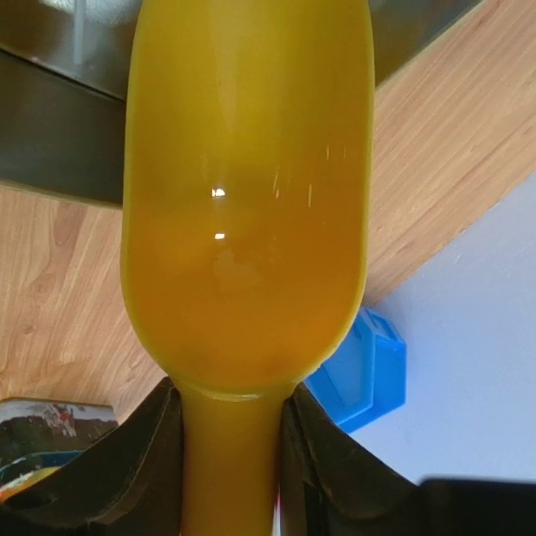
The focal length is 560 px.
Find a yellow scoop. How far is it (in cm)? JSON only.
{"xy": [251, 68], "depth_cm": 10.9}
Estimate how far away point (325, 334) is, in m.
0.116
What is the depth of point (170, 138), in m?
0.112
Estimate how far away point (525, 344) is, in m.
0.547
